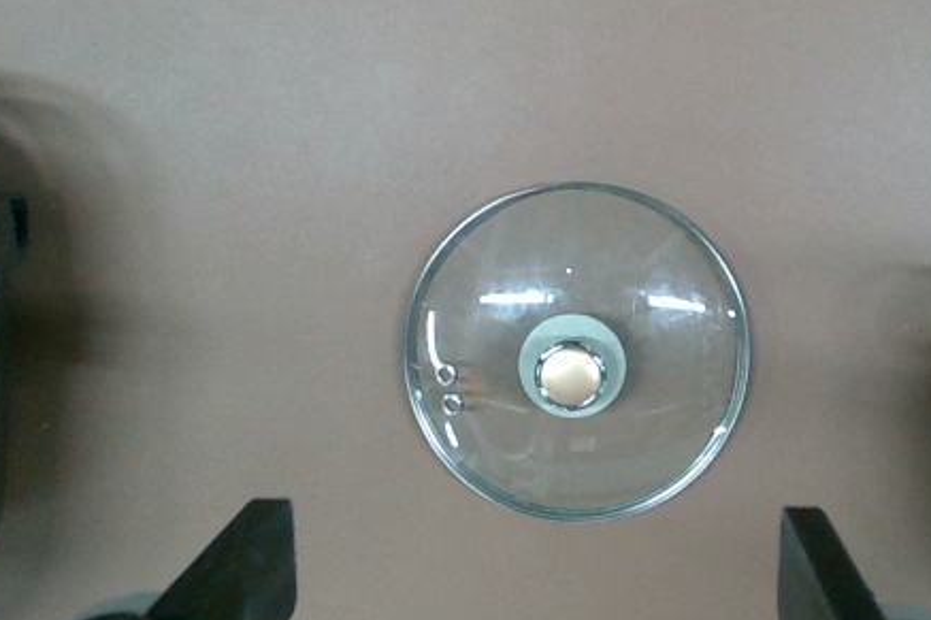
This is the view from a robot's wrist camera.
Question: In gripper-forward terms, how far away is the lid @ (576, 337) from the tips, in meters? Digits only.
Answer: 0.380

